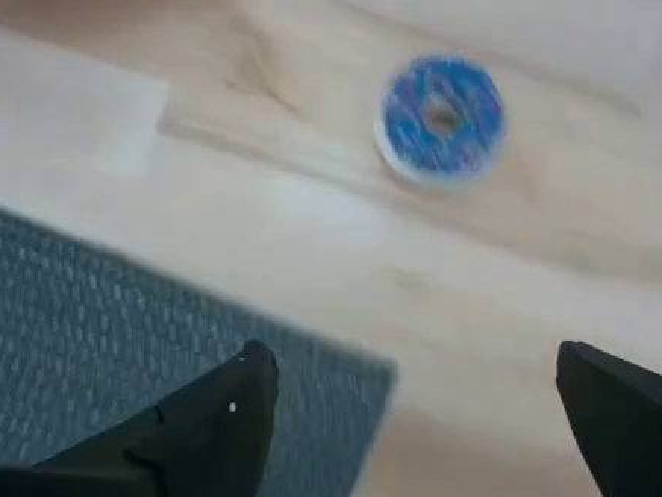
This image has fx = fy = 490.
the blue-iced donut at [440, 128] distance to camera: 7.1 inches
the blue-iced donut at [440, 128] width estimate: 1.8 inches
